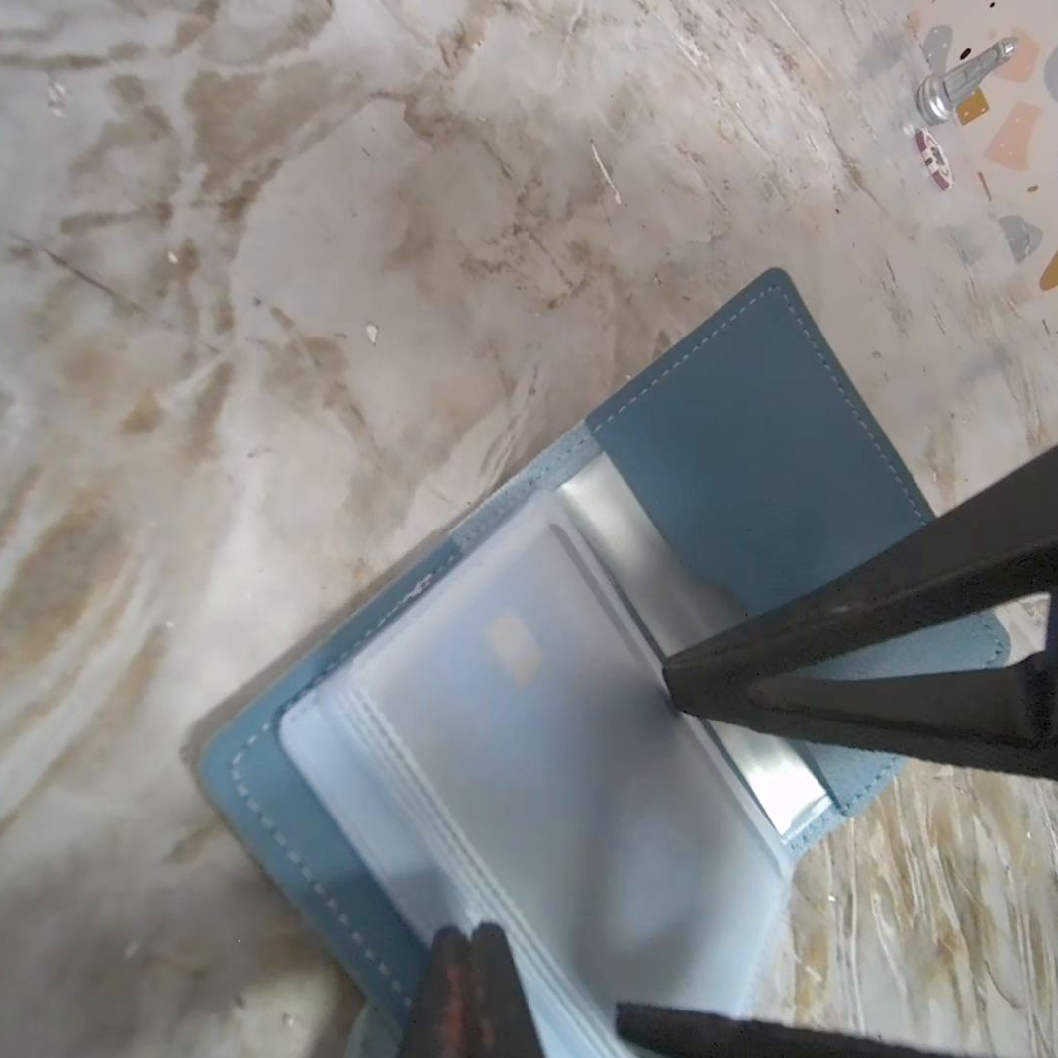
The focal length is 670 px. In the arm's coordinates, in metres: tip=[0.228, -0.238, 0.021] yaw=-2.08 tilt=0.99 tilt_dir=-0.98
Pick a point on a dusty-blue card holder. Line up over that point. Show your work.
Dusty-blue card holder: pixel (763, 398)
Going straight down, the gripper lands at: (433, 955)
Error right in the image ≈ 0.060 m
Error up in the image ≈ 0.099 m
Image right, in the arm's axes = (cos(yaw), sin(yaw)) = (cos(-2.08), sin(-2.08)) = (-0.487, -0.873)
Image up, in the arm's axes = (-sin(yaw), cos(yaw)) = (0.873, -0.487)
Move = error right * image right + error up * image up = 0.060 * (-0.487, -0.873) + 0.099 * (0.873, -0.487) = (0.057, -0.101) m
Goal = tip + move = (0.228, -0.238) + (0.057, -0.101) = (0.285, -0.339) m
Distance to move = sqrt(0.057^2 + (-0.101)^2) = 0.116 m
Lined up before the move (within 0.02 m)? 0.116 >= 0.02, so no
